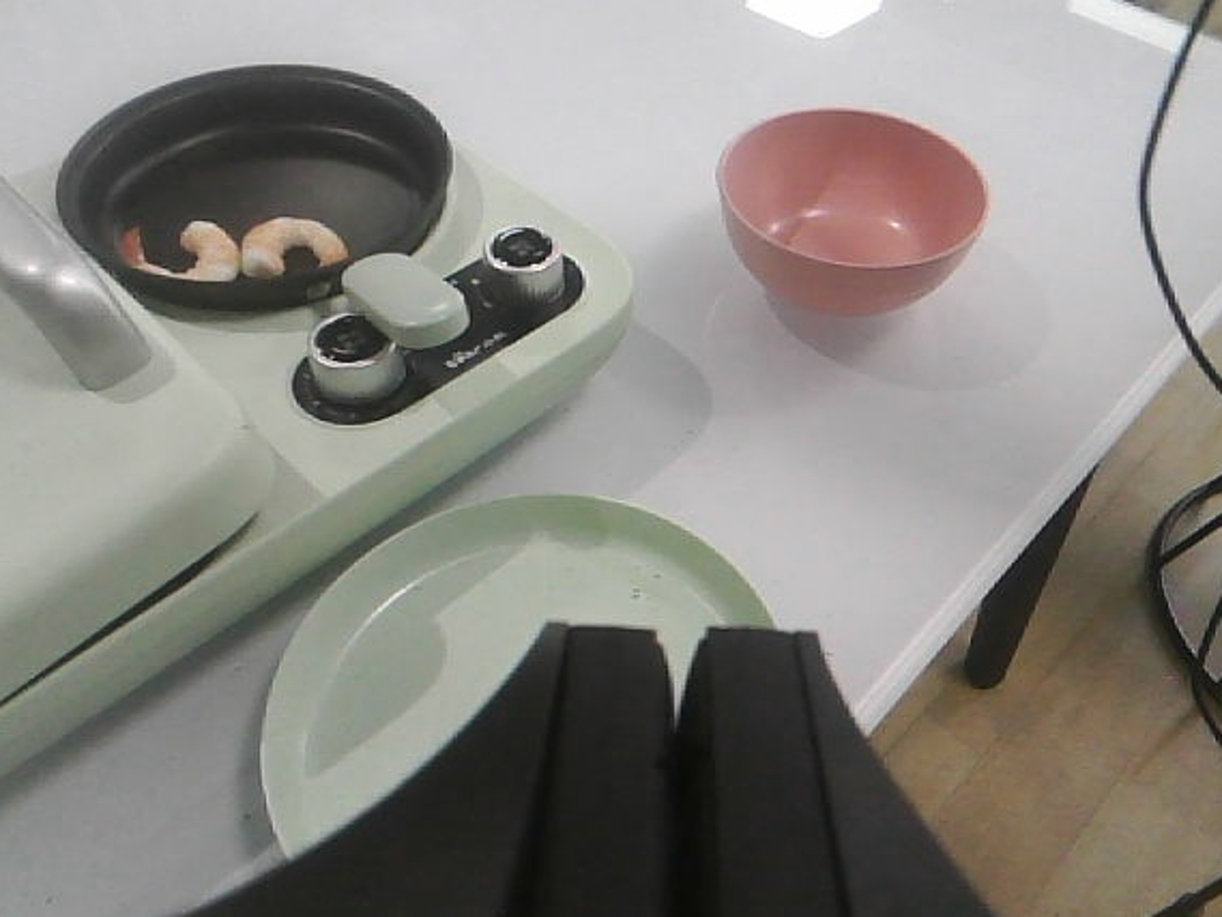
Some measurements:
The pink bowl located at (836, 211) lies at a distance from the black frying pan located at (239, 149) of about 30.7cm.
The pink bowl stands 6.1cm high.
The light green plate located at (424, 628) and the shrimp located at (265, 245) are 18.4cm apart.
